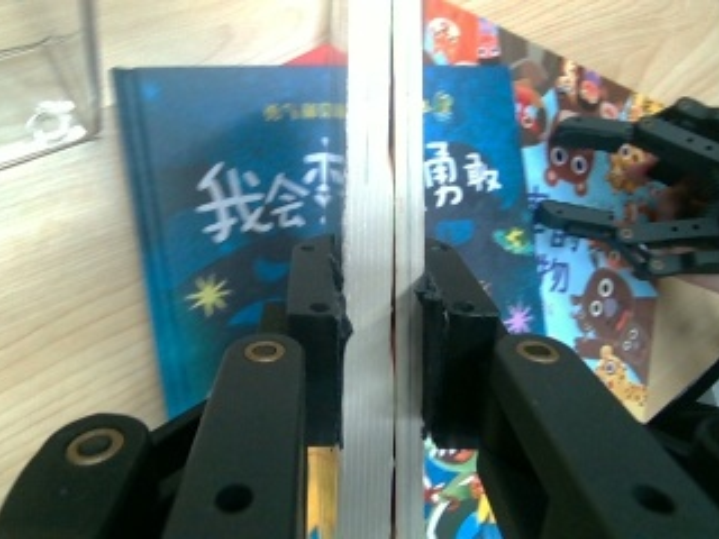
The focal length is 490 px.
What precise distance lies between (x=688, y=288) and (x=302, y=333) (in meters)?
0.424

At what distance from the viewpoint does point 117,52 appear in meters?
0.220

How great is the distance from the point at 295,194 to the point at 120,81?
88mm

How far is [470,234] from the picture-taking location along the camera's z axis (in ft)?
0.901

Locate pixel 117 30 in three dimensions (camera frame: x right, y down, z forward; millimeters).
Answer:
(-114, -113, 220)

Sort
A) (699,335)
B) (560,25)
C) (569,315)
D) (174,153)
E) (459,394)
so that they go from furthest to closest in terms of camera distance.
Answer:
(699,335) > (560,25) > (569,315) > (174,153) > (459,394)

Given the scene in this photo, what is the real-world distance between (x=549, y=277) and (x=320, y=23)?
0.203 meters

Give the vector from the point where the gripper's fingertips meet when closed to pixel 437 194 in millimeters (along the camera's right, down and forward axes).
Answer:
(40, -42, 153)

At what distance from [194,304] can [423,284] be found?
0.457ft

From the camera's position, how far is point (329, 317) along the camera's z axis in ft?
0.266

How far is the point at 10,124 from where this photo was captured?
0.200 metres

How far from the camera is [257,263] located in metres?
0.219

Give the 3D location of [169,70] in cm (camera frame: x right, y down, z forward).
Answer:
(-8.2, -8.6, 20.4)

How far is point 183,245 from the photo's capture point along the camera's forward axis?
205 millimetres

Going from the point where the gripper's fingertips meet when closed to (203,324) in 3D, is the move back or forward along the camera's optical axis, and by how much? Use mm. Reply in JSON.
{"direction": "forward", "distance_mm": 96}

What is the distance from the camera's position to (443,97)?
26.8 centimetres

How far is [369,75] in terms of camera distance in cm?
10.0

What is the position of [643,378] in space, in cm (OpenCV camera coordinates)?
(19.6, 7.6, 35.2)

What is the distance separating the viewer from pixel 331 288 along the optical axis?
90 mm

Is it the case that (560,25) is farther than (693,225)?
Yes

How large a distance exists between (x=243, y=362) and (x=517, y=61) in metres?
0.294

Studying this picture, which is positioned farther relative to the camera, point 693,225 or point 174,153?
point 693,225

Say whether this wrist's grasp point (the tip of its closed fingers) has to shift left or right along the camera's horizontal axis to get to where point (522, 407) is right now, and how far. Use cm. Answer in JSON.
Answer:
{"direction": "right", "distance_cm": 2.1}

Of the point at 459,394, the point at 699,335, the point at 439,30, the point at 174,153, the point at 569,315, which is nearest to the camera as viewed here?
the point at 459,394

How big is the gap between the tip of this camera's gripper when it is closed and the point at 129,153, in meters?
0.139

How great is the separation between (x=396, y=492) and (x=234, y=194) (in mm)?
158
